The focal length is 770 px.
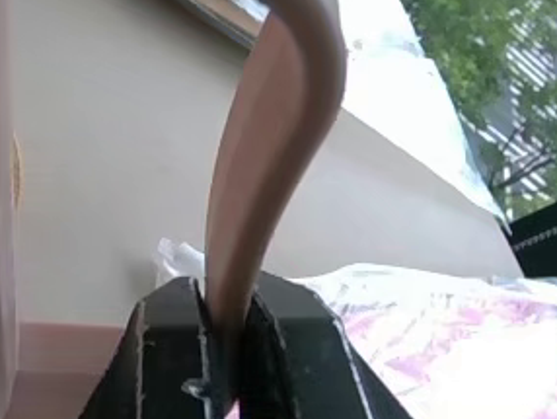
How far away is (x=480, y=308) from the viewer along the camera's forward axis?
1.197 ft

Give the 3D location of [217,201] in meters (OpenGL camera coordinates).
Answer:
(-0.007, 0.001, -0.086)

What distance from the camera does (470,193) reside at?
51.7 cm

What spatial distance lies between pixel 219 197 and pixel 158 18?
304 mm

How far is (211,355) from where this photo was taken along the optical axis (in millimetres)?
73

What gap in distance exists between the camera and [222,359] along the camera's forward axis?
8.3 centimetres

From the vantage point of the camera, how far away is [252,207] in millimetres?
76

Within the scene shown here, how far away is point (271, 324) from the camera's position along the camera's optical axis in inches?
3.07

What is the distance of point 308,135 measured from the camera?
0.07 meters

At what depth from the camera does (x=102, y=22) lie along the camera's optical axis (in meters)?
0.34

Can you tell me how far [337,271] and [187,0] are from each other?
0.480 ft

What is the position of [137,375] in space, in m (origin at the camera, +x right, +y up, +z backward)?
(-0.013, -0.015, -0.070)

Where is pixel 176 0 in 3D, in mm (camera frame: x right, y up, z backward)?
(-52, 105, -383)

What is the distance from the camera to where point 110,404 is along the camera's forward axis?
0.07m
